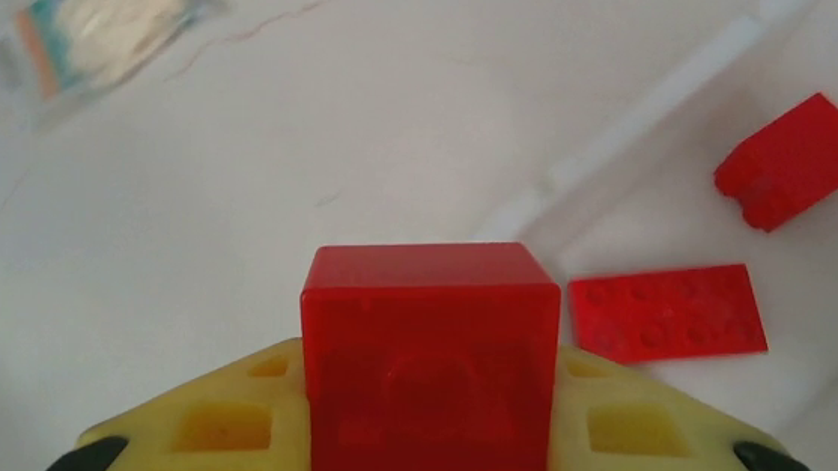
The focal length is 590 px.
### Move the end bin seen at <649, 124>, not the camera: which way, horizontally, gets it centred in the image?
left

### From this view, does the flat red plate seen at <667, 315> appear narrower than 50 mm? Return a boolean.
true

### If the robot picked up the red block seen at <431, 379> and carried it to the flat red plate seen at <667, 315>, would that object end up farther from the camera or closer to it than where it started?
farther

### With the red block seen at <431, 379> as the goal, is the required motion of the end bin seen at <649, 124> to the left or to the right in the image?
left

